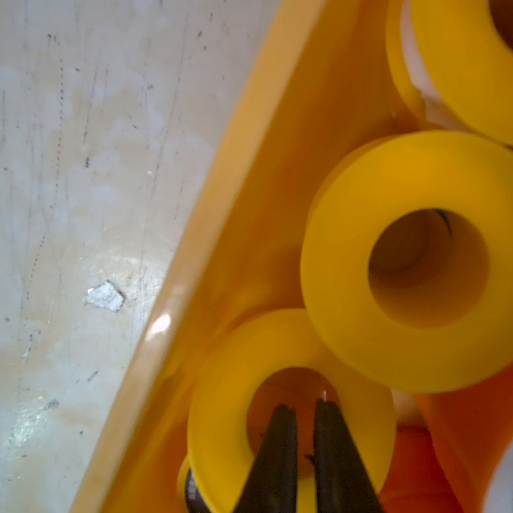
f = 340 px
Measured left/right from the fingertips, the yellow roll at x=220, y=426 sits two centimetres left.
The yellow roll at x=220, y=426 has a depth from the camera of nine centimetres.
